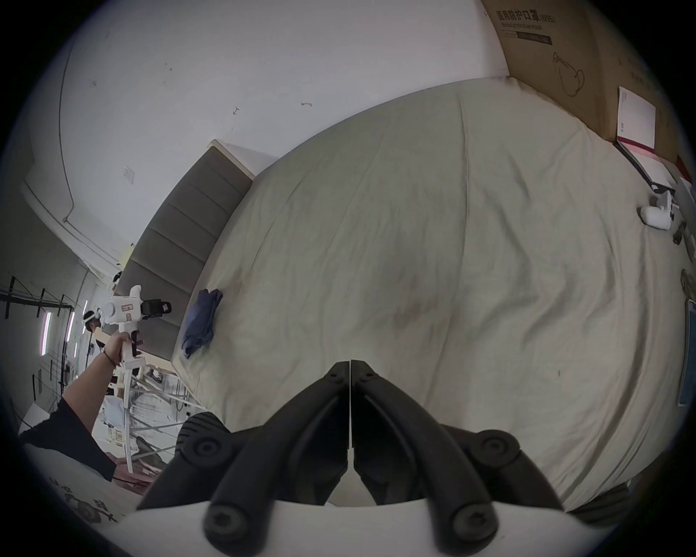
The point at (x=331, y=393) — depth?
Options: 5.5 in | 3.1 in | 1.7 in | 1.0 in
3.1 in
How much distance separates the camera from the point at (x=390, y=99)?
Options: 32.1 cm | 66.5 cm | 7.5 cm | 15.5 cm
66.5 cm
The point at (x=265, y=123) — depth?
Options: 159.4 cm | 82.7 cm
82.7 cm
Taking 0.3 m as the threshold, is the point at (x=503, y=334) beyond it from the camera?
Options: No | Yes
No
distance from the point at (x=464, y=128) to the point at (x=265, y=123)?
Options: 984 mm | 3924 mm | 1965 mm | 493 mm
984 mm
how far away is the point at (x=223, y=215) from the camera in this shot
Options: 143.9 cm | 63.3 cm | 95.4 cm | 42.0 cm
95.4 cm
